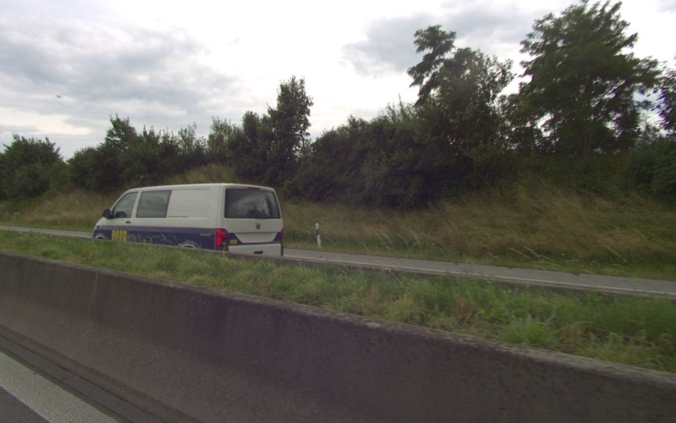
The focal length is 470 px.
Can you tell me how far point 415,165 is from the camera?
899 inches

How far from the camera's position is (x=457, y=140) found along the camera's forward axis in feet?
72.4

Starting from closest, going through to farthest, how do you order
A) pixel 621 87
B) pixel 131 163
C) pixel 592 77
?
pixel 592 77
pixel 621 87
pixel 131 163

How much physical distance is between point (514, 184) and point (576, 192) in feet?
8.22

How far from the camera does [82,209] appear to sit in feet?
135

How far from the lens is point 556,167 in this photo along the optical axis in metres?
22.6

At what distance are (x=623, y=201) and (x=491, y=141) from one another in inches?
234

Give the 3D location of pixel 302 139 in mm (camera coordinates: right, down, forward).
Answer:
(-2374, -4589, 30373)

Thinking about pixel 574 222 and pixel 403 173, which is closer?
pixel 574 222

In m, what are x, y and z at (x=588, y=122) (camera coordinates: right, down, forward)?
(12.18, -4.29, 24.33)

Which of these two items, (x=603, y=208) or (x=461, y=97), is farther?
(x=461, y=97)

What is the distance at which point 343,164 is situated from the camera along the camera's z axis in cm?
2721

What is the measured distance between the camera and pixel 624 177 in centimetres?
1966

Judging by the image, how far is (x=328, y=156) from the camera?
26970 millimetres

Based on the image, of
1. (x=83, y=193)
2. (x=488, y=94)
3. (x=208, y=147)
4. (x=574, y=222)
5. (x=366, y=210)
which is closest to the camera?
(x=366, y=210)

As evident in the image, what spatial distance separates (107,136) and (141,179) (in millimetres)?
7715

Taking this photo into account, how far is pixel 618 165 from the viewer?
21.5 m

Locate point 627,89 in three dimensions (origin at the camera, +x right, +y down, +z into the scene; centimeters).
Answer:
(1346, -559, 2344)

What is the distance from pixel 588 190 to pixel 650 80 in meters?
6.25

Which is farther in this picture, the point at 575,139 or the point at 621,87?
the point at 621,87

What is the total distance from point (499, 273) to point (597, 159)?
64.4 feet

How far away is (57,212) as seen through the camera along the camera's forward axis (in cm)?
4417

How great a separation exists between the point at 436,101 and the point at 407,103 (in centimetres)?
348
